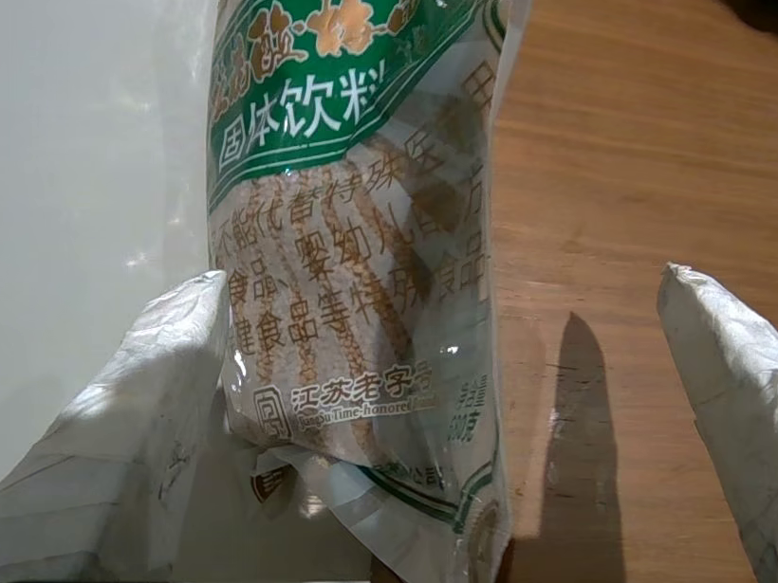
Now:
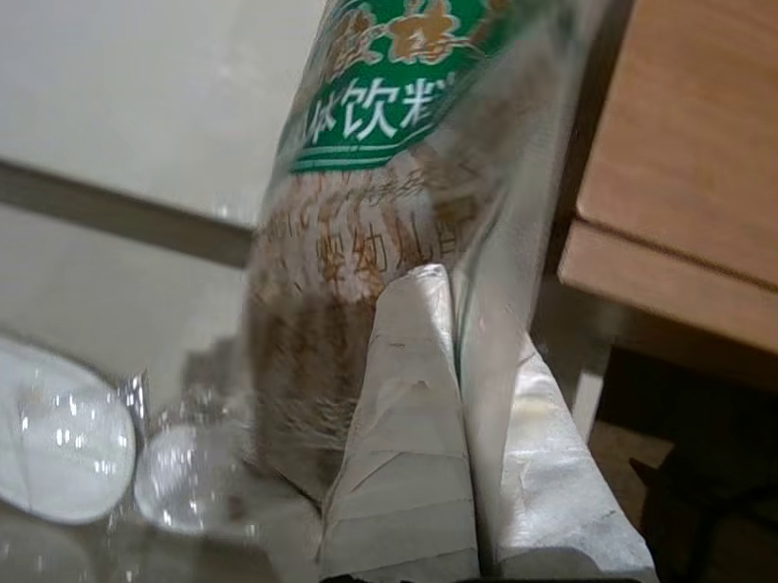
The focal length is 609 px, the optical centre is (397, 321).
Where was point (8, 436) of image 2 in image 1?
out of view
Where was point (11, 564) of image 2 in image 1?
out of view
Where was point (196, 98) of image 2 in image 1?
[2, 434]
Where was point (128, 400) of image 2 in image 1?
out of view
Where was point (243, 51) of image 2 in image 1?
[53, 363]
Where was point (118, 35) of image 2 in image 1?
out of view
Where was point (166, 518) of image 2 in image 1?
out of view
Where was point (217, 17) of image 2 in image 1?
[15, 330]
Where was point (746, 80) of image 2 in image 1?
[643, 389]
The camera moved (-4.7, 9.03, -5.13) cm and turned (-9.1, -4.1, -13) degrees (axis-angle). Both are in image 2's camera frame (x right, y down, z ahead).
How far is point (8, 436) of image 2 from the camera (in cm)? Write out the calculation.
Match in image 1: out of view, so can't triangulate
Depth by eye ≈ 46.7 cm
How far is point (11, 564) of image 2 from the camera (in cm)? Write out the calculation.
Match in image 1: out of view, so can't triangulate
Depth by eye ≈ 41.3 cm
